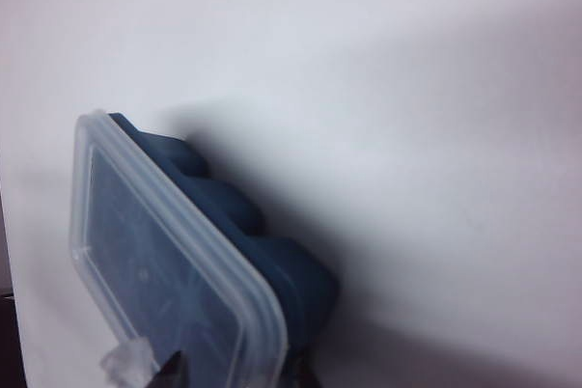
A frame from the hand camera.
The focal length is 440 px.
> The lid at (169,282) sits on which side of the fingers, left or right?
left
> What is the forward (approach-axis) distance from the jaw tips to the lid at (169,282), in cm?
3.1 cm
